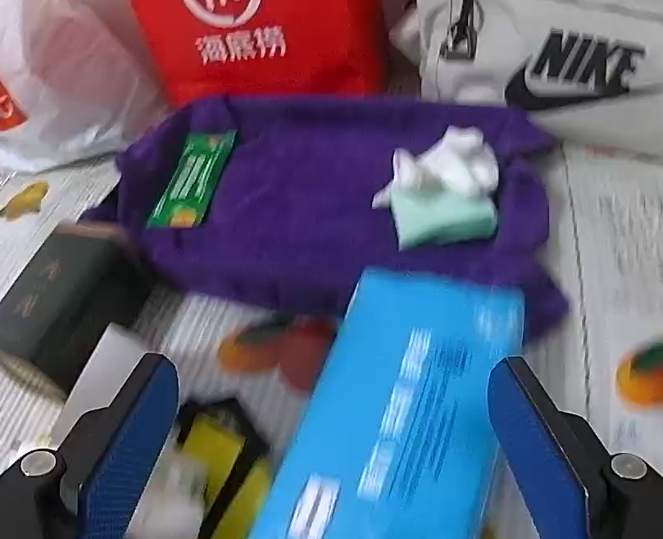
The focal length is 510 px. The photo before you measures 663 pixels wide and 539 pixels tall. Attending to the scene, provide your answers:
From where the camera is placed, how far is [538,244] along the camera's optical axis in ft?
0.997

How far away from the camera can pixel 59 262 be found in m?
0.320

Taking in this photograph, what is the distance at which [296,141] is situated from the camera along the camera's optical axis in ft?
1.520

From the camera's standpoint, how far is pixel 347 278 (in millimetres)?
299

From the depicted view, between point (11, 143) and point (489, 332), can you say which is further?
point (11, 143)

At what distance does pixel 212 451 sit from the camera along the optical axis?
0.250 m

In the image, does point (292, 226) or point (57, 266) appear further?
point (292, 226)

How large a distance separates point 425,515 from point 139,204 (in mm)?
356

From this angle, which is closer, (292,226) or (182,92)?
(292,226)

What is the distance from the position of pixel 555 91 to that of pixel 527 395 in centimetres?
34.2

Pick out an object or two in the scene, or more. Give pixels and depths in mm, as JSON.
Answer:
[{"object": "blue tissue pack", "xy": [389, 435], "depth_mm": 204}, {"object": "purple towel", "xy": [306, 196], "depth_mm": 407}, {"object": "green sachet", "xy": [191, 181], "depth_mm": 446}, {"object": "dark green box", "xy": [60, 312], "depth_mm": 290}, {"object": "mint cloth", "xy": [442, 216], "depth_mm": 329}]

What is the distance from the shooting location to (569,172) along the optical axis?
374 millimetres

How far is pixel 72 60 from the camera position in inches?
17.27

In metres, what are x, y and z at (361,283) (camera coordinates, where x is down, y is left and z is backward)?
(0.007, -0.016, -0.268)

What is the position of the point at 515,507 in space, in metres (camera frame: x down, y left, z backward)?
(0.120, -0.091, -0.221)

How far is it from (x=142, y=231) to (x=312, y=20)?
23.7 cm

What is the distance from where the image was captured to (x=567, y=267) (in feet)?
1.026

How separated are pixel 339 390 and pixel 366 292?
0.189 feet
